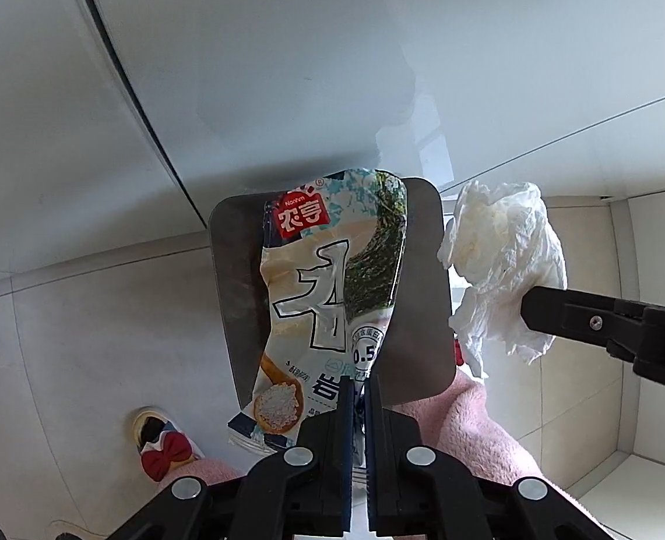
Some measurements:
Seen from the camera, pixel 455,502 lies at a depth of 5.6 centimetres.
Along the camera's viewing axis, pixel 525,174 is 46.9 centimetres out.
The camera is separated from pixel 553,257 by 13.0 centimetres.
Pixel 113,223 sits 35.9 centimetres from the camera.
Between pixel 199,15 and pixel 521,381, the object deeper in the scene is pixel 521,381.
Pixel 569,451 appears at a camera distance of 82.1 centimetres.
The Euclidean distance from pixel 521,381 to pixel 113,223 measures 89.2 centimetres.
